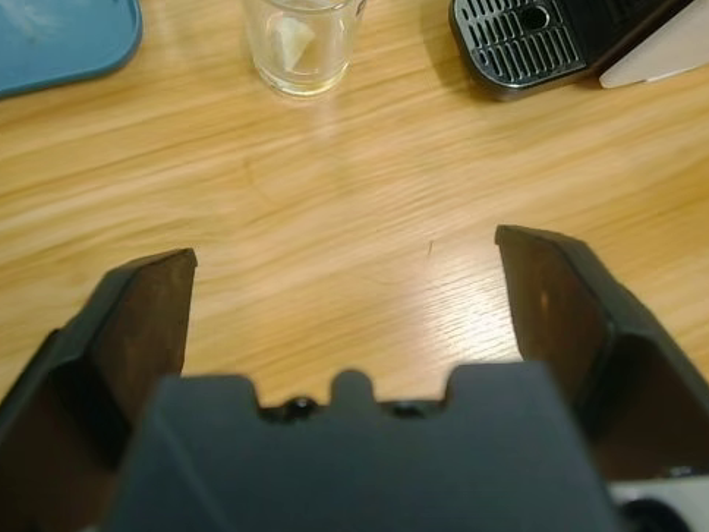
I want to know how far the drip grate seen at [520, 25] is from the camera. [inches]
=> 11.4 in
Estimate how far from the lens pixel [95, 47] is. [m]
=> 0.269 m
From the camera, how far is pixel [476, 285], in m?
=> 0.290 m
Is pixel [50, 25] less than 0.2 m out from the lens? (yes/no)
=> no
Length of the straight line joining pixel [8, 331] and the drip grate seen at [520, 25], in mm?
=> 368 mm
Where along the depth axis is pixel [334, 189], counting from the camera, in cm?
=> 28.4 cm
